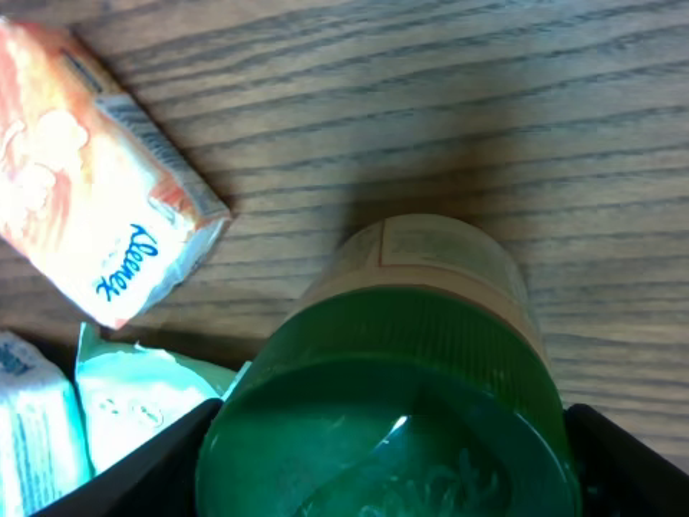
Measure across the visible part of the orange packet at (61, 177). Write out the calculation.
Actual size ≈ 5.3 cm
Endpoints: (3, 236), (135, 104)
Size in pixels = √((135 - 3)² + (236 - 104)²) = 187 px
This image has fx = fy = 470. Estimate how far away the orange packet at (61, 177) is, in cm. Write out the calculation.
Depth = focal length · actual size / size in pixels = 470 · 5.3 / 187 = 13.3 cm
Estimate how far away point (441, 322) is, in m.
0.075
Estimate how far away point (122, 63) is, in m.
0.142
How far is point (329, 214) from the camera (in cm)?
15.0
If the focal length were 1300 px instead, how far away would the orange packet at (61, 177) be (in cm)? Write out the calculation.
Depth = focal length · actual size / size in pixels = 1300 · 5.3 / 187 = 36.8 cm
